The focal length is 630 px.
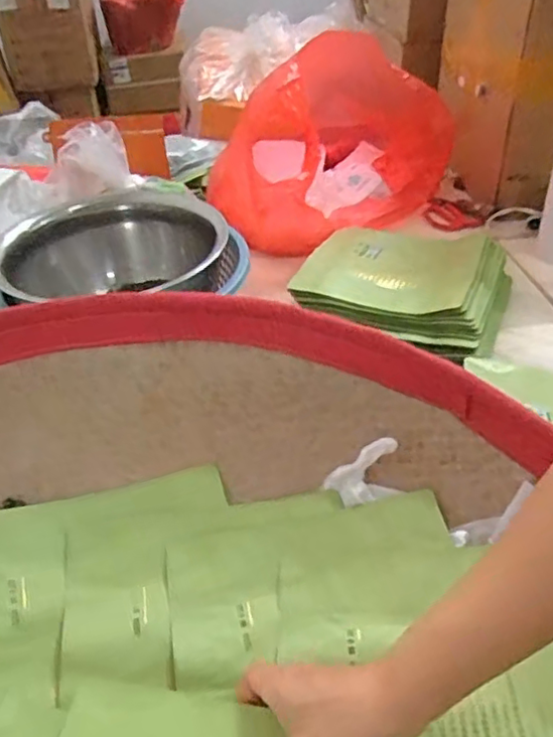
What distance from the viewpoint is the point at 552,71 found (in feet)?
3.035

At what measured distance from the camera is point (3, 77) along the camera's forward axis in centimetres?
239.3

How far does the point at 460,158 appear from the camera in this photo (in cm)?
117.7

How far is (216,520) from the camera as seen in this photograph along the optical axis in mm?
564

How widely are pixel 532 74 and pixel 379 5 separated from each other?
2.413 feet

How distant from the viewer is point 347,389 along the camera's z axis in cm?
59.2

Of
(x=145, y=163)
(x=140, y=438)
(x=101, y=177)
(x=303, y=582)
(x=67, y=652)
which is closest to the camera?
(x=67, y=652)

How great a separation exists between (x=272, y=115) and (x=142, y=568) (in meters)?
0.672

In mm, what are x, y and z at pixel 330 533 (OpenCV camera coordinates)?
(47, 142, 560)

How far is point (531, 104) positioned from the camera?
37.64 inches

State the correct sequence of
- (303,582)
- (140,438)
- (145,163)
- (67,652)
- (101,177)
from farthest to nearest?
(145,163) → (101,177) → (140,438) → (303,582) → (67,652)

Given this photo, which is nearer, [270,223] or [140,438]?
[140,438]

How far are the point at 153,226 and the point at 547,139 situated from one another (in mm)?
639

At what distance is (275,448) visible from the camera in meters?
0.595

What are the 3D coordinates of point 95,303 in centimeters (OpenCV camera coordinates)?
(-16.2, -5.8, 55.7)

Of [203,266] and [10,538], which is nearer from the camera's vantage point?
[10,538]

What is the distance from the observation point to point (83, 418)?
1.930 ft

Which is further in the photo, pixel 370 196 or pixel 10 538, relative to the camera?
pixel 370 196

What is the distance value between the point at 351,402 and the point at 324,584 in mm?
160

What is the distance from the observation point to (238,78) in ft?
4.710

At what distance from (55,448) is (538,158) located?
0.864 meters

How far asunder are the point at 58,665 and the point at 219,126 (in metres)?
1.281

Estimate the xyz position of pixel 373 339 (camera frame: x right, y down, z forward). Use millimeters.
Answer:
(88, -27, 577)
